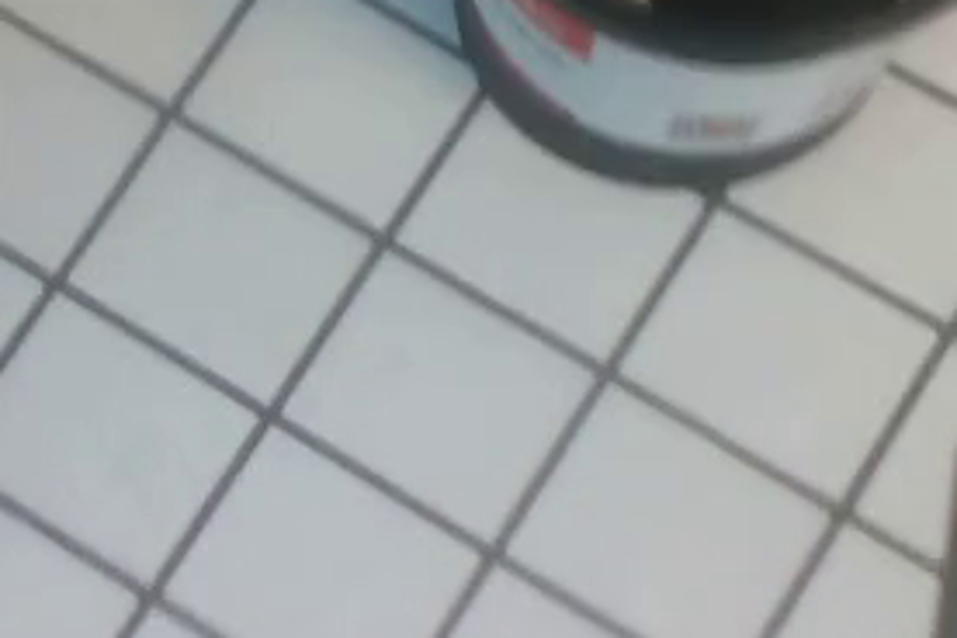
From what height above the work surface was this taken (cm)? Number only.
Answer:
38.0
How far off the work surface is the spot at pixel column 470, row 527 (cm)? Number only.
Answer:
0.0
